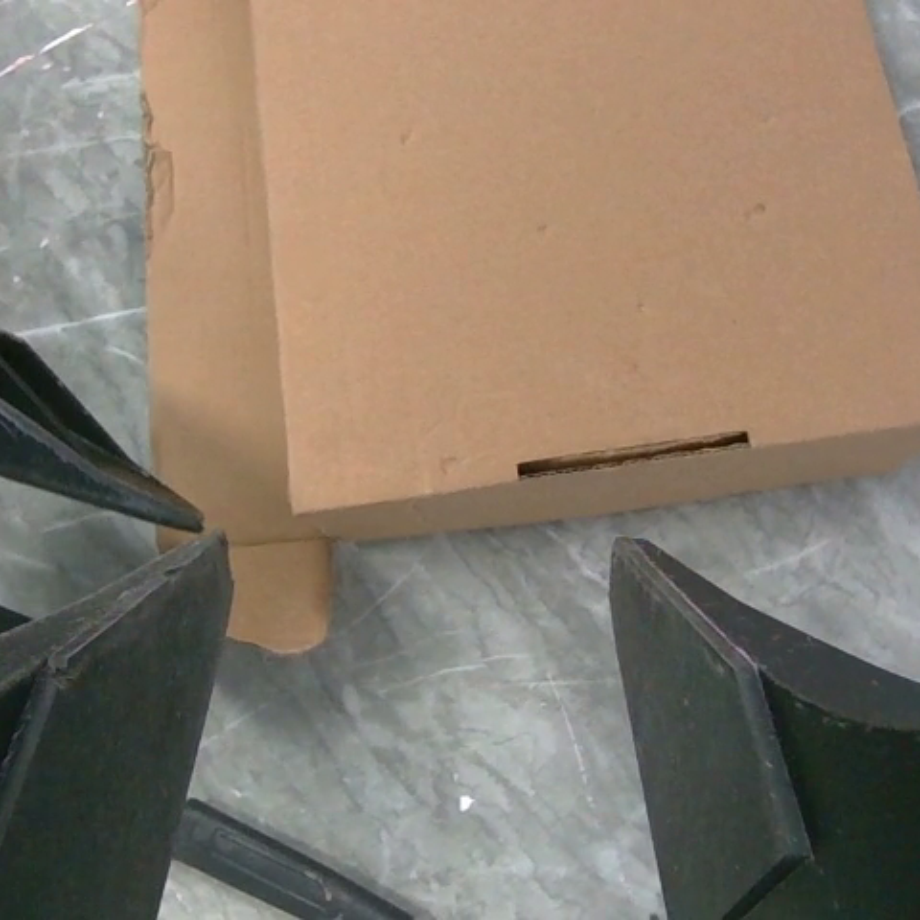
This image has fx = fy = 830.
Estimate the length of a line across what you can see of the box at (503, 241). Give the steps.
True size: about 24.4 cm
Edges: (150, 348), (897, 123)
Apparent size = sqrt((897 - 150)^2 + (348 - 123)^2) = 780 px
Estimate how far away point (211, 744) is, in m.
0.273
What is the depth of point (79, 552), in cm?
29.3
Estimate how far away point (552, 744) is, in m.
0.262
